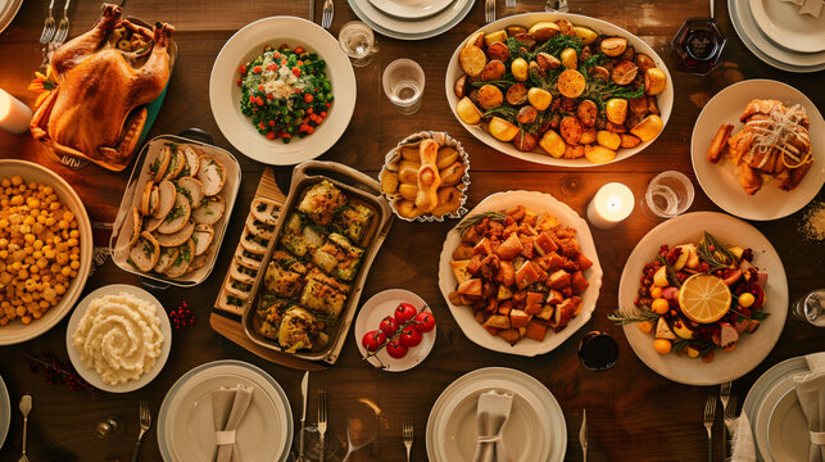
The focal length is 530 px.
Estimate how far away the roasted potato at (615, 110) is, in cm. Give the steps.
Edge pixels: (616, 98), (616, 124)
True size ~ 12.5 cm
Apparent size = 124 - 98 = 26 px
Distance from the camera = focal length * true size / apparent size = 530 * 12.5 / 26 = 254.8 cm
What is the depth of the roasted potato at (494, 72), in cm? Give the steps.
Edge pixels: (482, 72), (506, 72)
True size ~ 11.5 cm
Apparent size = 506 - 482 = 24 px
Distance from the camera = focal length * true size / apparent size = 530 * 11.5 / 24 = 254.0 cm
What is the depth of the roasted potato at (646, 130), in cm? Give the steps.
Edge pixels: (636, 137), (661, 119)
True size ~ 14.7 cm
Apparent size = sqrt((661 - 636)**2 + (137 - 119)**2) = 31 px
Distance from the camera = focal length * true size / apparent size = 530 * 14.7 / 31 = 251.3 cm
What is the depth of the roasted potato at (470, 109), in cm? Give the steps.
Edge pixels: (458, 101), (477, 124)
True size ~ 14.7 cm
Apparent size = sqrt((477 - 458)**2 + (124 - 101)**2) = 30 px
Distance from the camera = focal length * true size / apparent size = 530 * 14.7 / 30 = 259.7 cm
